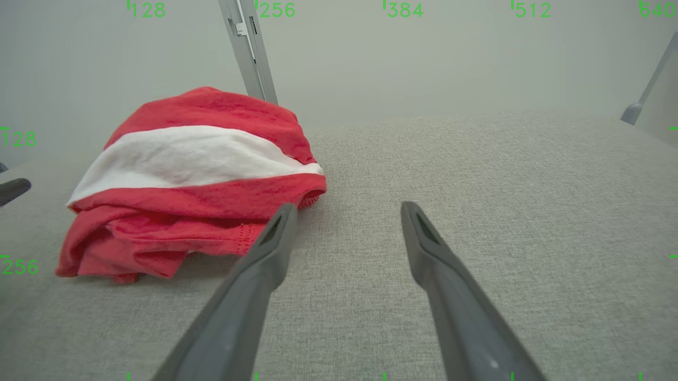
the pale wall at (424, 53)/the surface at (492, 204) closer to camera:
the surface at (492, 204)
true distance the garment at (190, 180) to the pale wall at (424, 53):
61 centimeters
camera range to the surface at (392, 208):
22 centimeters
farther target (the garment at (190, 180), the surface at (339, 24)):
the surface at (339, 24)
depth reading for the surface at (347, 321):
16 centimeters
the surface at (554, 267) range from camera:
17 centimeters
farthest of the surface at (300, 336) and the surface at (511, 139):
the surface at (511, 139)
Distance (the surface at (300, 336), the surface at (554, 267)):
17 centimeters
